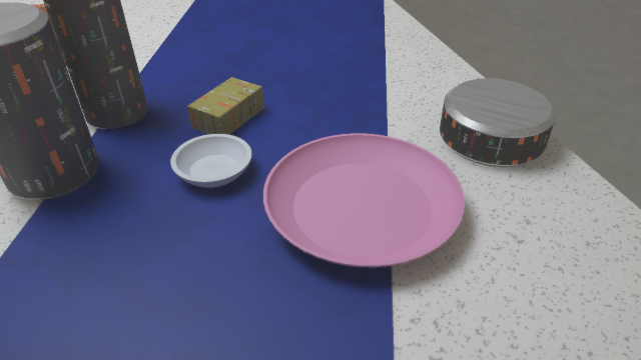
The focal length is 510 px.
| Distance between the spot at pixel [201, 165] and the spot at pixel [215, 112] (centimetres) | 4.9 |
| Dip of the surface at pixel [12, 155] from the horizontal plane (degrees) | 90 |
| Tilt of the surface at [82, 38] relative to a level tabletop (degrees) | 90 |
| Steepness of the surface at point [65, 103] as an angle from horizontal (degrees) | 90 |
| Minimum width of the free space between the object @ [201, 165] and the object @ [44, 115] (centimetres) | 5.8 |
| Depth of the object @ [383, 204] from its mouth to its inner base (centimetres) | 1.5 |
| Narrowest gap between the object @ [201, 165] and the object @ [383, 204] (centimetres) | 2.1 |
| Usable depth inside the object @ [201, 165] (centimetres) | 1.2 |
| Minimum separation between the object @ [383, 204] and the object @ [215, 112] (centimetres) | 7.1 |
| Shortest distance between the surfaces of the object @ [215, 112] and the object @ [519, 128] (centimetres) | 15.6 |
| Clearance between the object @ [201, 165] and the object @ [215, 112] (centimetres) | 1.2 |
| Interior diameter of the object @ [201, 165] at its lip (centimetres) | 5.2 |
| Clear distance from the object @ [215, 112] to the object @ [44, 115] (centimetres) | 7.8 |
